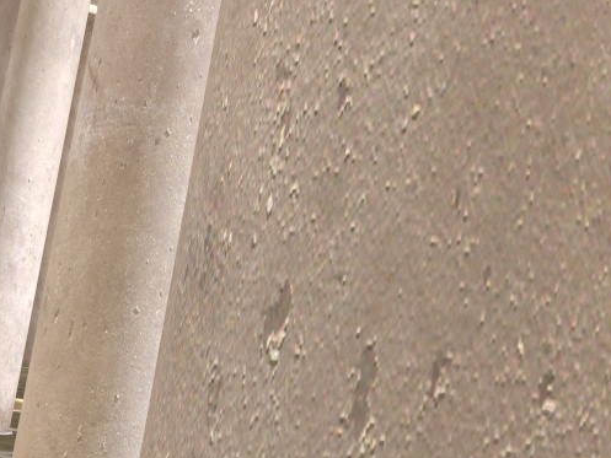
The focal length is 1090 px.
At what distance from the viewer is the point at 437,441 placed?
1116mm

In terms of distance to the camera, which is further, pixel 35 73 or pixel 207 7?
pixel 35 73

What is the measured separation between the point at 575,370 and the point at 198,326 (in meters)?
0.45

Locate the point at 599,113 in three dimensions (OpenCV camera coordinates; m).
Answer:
(0.31, -0.12, 1.16)

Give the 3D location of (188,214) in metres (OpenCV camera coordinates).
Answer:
(-0.15, -0.02, 1.42)

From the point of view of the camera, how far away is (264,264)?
48.5 inches

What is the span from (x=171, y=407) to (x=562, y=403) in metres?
0.48

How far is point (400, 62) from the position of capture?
1.19 meters

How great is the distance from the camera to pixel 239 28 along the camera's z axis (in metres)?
1.38

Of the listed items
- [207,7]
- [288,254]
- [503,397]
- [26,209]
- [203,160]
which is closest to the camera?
[503,397]

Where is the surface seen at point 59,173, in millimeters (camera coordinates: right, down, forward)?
(-6944, -1554, 31199)

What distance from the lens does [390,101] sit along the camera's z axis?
3.90 ft

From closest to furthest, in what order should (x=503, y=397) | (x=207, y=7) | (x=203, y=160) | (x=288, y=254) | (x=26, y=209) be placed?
(x=503, y=397)
(x=288, y=254)
(x=203, y=160)
(x=207, y=7)
(x=26, y=209)

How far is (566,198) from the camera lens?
115cm

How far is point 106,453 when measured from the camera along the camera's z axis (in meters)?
5.92

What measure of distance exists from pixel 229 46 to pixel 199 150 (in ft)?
0.46

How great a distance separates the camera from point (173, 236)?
617 cm

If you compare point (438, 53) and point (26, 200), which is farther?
point (26, 200)

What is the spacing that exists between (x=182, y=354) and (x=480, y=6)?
537 mm

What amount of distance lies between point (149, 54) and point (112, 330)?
1550 mm

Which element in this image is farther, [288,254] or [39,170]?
[39,170]

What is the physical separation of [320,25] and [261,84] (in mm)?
104

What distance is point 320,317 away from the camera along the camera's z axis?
1177mm
